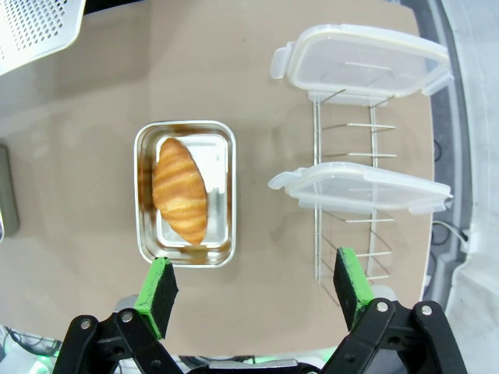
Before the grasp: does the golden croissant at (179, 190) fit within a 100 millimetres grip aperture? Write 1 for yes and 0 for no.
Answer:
1
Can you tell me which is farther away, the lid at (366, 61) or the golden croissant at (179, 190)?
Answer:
the golden croissant
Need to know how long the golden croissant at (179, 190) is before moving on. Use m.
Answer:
0.125 metres
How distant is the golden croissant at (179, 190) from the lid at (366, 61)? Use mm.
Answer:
272 millimetres
